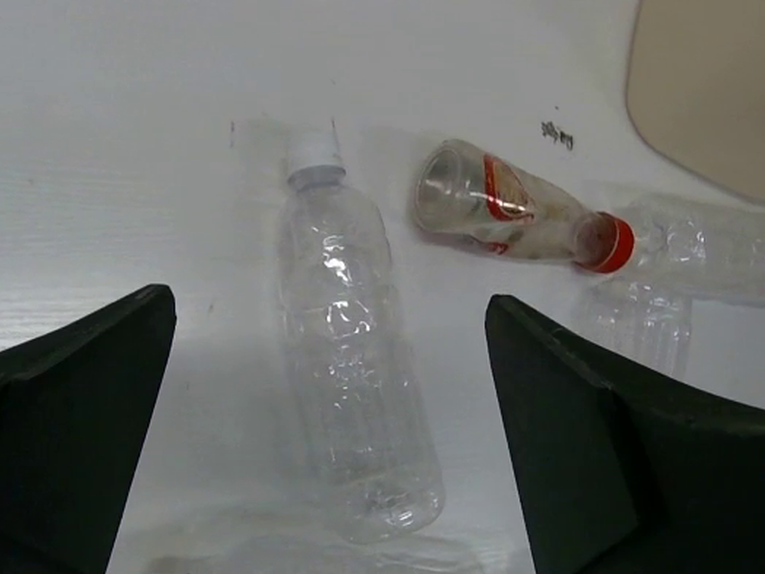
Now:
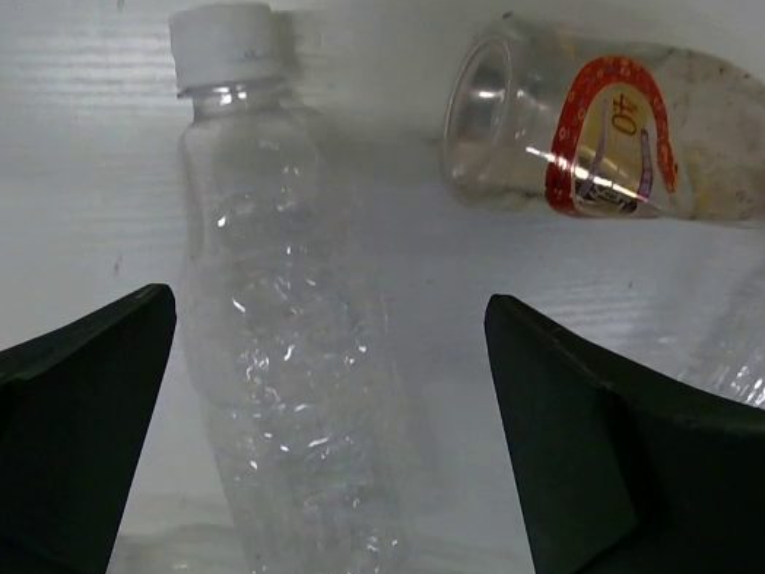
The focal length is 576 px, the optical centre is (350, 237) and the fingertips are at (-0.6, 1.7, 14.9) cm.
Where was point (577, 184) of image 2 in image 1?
[497, 205]
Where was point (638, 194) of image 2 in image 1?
[531, 213]
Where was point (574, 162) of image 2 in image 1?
[494, 195]
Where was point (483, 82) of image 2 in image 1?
[433, 176]
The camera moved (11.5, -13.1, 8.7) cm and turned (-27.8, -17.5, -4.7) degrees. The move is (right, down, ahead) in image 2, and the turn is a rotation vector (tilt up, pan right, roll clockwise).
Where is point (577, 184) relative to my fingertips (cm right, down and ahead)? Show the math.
Match in image 1: (497, 205)
Lens distortion: small
Without the rotation = (497, 205) rotated by (27.8, 17.5, 4.7) degrees = (776, -116)
Parallax in y = -116 - 184 = -300 px
Pixels from centre = -116 - 237 = -353 px
Depth = (focal length * move down - pixels from centre * move ahead) / parallax = (576 * (-13.1) - (-353) * 8.7) / (-300) = (-7545.6 - (-3071.1)) / (-300) = -4474.5 / (-300) = 14.9 cm
Right of the camera = (x - centre x) * depth / focal length = (577 - 350) * 14.9 / 576 = 5.9 cm
Down from the camera = (y - centre y) * depth / focal length = (184 - 237) * 14.9 / 576 = -1.4 cm
Offset = (right, down, depth) - fingertips = (5.9, -1.4, 14.9) - (-0.6, 1.7, 14.9) = (6.5, -3.1, 0.0) cm
Would the fingertips close on that exact spot? no
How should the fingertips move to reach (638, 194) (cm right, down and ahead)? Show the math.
Match in image 1: (531, 213)
Lens distortion: small
Without the rotation = (531, 213) rotated by (27.8, 17.5, 4.7) degrees = (825, -104)
Parallax in y = -104 - 194 = -298 px
Pixels from centre = -104 - 237 = -341 px
Depth = (focal length * move down - pixels from centre * move ahead) / parallax = (576 * (-13.1) - (-341) * 8.7) / (-298) = (-7545.6 - (-2966.7)) / (-298) = -4578.9 / (-298) = 15.4 cm
Right of the camera = (x - centre x) * depth / focal length = (638 - 350) * 15.4 / 576 = 7.7 cm
Down from the camera = (y - centre y) * depth / focal length = (194 - 237) * 15.4 / 576 = -1.1 cm
Offset = (right, down, depth) - fingertips = (7.7, -1.1, 15.4) - (-0.6, 1.7, 14.9) = (8.3, -2.8, 0.5) cm
Would the fingertips close on that exact spot? no
